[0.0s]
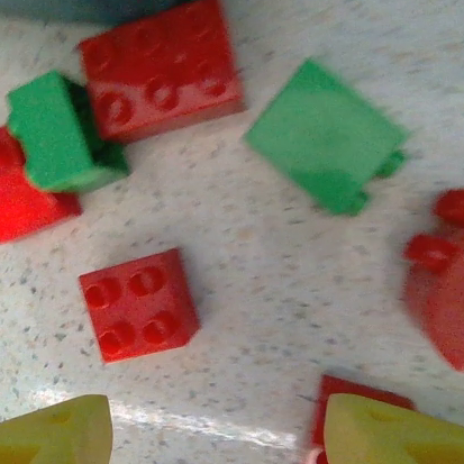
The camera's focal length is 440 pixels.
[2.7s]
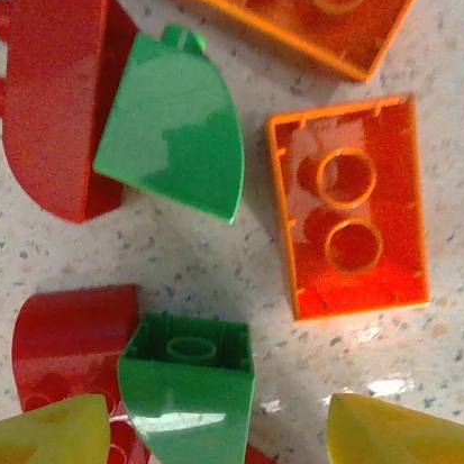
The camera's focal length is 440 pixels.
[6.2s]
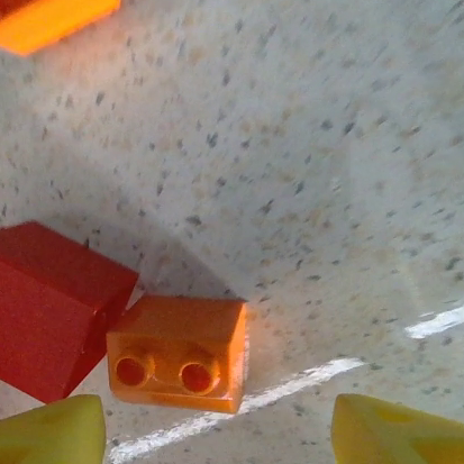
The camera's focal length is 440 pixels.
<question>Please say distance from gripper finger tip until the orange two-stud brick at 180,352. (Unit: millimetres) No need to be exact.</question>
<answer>18</answer>
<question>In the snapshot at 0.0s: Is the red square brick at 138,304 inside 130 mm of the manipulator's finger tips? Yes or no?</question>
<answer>yes</answer>
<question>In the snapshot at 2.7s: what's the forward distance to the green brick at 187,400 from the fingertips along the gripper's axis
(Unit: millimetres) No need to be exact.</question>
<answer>8</answer>
